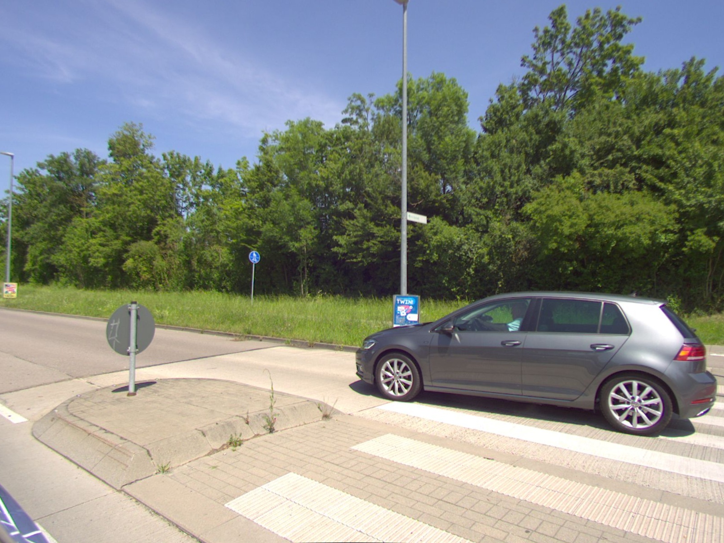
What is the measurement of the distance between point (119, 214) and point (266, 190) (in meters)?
20.7

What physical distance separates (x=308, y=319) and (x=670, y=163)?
1602 centimetres

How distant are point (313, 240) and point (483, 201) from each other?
427 inches

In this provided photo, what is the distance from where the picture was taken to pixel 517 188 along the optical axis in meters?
21.0

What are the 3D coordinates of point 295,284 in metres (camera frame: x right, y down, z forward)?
(-4.10, 0.77, 27.71)

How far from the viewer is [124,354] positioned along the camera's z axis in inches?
396

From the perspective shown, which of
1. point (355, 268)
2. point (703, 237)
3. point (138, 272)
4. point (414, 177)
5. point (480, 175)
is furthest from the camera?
point (138, 272)

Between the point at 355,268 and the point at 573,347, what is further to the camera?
the point at 355,268

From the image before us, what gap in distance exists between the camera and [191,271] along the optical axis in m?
35.3

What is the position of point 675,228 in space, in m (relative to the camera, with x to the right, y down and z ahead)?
(10.95, -1.46, 16.01)

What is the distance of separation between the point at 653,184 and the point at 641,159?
1188 mm

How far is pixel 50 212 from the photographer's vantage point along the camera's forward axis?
53188mm

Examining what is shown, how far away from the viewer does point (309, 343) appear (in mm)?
11775

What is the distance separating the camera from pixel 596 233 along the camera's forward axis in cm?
1693

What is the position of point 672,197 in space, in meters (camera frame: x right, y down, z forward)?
(11.70, -2.70, 17.25)

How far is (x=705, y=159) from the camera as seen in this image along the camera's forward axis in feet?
51.2

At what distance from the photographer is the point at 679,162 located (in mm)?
18828

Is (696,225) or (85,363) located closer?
(85,363)

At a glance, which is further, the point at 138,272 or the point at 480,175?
the point at 138,272

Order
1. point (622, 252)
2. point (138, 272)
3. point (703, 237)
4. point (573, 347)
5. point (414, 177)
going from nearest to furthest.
point (573, 347)
point (703, 237)
point (622, 252)
point (414, 177)
point (138, 272)

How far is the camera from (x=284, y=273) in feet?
94.2

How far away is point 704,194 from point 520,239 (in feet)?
19.7

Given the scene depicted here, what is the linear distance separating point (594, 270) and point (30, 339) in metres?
18.9
